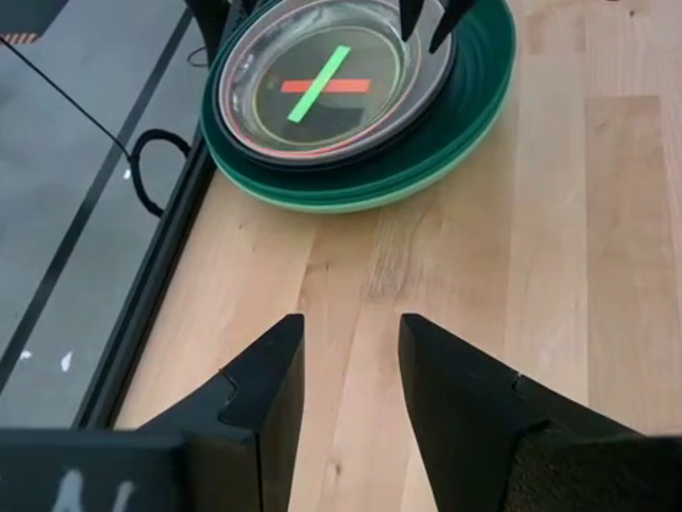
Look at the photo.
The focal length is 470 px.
Need the farther of pixel (x=93, y=72) and the wide dark green plate at (x=479, y=121) from the camera.
[A] the wide dark green plate at (x=479, y=121)
[B] pixel (x=93, y=72)
B

distance from camera to pixel (x=53, y=212)?
[A] 184.0 cm
[B] 51.9 cm
[C] 79.2 cm
[D] 120.7 cm
A

Work out how far pixel (x=179, y=330) is from the camera's viewpoint.
[A] 58.2 cm
[B] 35.9 cm
B

Work out whether pixel (x=10, y=373) or pixel (x=399, y=39) is the more distant one.
[A] pixel (x=10, y=373)
[B] pixel (x=399, y=39)
A

camera distance: pixel (x=195, y=149) less than pixel (x=396, y=93)?
[A] Yes
[B] No
B

